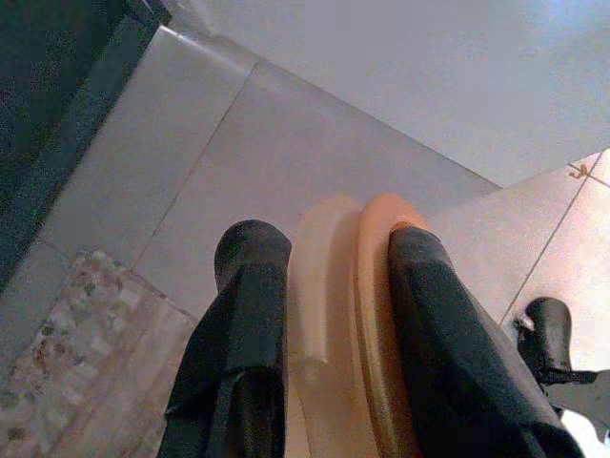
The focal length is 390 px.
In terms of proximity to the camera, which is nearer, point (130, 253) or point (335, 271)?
point (335, 271)

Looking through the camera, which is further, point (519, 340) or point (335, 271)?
point (519, 340)

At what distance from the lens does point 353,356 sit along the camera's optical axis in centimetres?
6.6

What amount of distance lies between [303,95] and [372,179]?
19.2 cm

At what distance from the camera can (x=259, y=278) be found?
67mm

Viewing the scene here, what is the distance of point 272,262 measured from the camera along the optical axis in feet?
0.233

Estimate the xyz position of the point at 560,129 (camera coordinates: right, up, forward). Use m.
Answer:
(0.264, 0.103, 0.402)

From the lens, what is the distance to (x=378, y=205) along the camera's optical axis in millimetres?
94

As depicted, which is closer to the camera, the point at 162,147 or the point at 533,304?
the point at 533,304

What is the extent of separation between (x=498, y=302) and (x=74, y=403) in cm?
75.2

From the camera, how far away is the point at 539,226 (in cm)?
61.6

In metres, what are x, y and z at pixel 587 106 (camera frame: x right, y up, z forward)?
(0.254, 0.111, 0.350)

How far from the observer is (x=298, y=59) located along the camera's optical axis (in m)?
0.615

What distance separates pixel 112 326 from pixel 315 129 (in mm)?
502

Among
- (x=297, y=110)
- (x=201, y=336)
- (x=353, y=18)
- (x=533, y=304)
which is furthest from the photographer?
(x=297, y=110)

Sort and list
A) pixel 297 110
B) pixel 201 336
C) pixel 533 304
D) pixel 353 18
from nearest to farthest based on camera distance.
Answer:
pixel 201 336
pixel 353 18
pixel 533 304
pixel 297 110

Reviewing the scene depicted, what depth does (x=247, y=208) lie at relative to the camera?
68.4 centimetres

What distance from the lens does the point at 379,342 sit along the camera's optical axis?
66 mm

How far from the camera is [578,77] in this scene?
12.78 inches

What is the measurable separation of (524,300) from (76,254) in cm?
78.2

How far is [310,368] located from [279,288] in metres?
0.015

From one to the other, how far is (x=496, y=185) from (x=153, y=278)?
60.4cm

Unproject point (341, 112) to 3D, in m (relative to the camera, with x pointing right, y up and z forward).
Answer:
(0.058, 0.200, 0.666)
